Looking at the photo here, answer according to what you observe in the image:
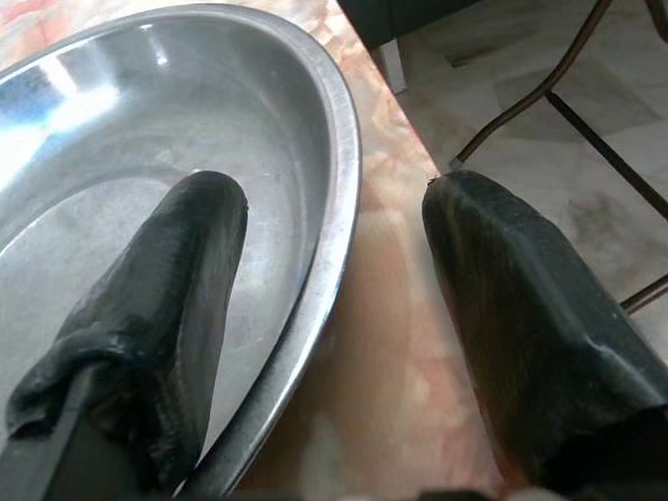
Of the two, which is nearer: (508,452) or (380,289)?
(508,452)

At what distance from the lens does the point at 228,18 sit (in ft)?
0.473

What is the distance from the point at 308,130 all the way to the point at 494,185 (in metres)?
0.059

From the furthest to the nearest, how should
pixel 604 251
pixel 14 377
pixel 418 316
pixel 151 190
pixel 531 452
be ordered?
pixel 604 251, pixel 151 190, pixel 14 377, pixel 418 316, pixel 531 452

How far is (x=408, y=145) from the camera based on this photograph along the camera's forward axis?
0.407 ft

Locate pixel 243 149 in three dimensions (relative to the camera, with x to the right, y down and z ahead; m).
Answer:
(-0.029, -0.033, 0.149)

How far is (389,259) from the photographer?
4.30 inches

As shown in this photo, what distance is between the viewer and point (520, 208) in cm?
7.3

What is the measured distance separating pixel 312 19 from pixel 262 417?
151 mm

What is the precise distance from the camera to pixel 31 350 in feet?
0.428

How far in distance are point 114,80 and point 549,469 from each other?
184mm

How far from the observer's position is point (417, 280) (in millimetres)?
103

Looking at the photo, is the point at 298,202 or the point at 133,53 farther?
the point at 133,53

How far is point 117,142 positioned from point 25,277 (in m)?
0.057

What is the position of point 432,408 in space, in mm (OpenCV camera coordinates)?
(19, 30, 87)

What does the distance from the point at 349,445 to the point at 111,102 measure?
15.4 centimetres

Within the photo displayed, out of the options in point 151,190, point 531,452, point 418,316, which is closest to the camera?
point 531,452

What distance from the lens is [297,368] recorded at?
68 millimetres

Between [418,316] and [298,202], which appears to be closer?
[418,316]

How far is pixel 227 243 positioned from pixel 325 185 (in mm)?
28

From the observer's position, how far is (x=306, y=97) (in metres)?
0.124

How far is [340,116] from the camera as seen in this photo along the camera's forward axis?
0.340ft

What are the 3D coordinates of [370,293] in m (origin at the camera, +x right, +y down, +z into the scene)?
(0.008, 0.010, 0.105)
